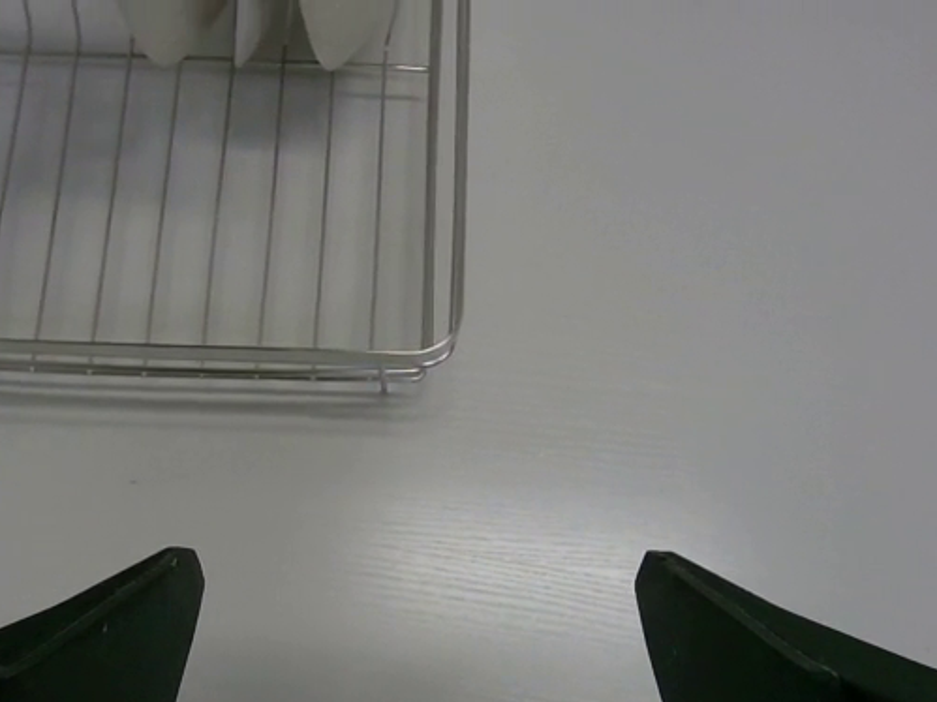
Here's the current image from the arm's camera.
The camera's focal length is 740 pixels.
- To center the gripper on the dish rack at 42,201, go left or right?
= left
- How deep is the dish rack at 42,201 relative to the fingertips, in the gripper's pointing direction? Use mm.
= 322
